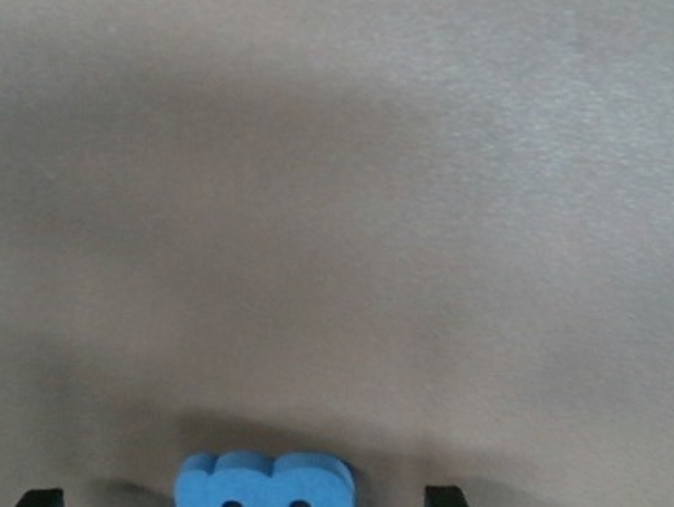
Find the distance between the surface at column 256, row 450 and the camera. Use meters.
0.157

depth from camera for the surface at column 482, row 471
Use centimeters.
15.9

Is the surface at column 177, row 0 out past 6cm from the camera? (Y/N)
Y.

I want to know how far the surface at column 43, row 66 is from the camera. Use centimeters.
14.3

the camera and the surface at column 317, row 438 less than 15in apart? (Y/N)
Y.

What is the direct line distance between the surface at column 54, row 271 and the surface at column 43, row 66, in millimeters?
41

